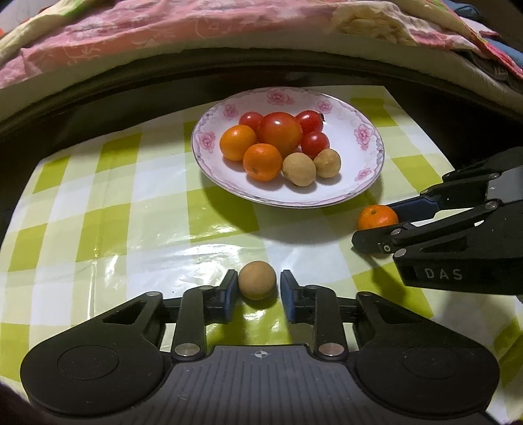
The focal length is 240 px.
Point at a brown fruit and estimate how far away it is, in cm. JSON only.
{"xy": [298, 168], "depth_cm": 19.4}
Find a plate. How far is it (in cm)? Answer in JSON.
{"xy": [351, 133], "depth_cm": 23.8}
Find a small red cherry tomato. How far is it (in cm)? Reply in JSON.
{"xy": [314, 142], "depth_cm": 21.2}
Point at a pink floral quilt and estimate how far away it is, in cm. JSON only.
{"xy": [216, 15], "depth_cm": 18.1}
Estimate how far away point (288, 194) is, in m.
0.204
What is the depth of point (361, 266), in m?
0.174
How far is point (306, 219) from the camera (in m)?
0.198
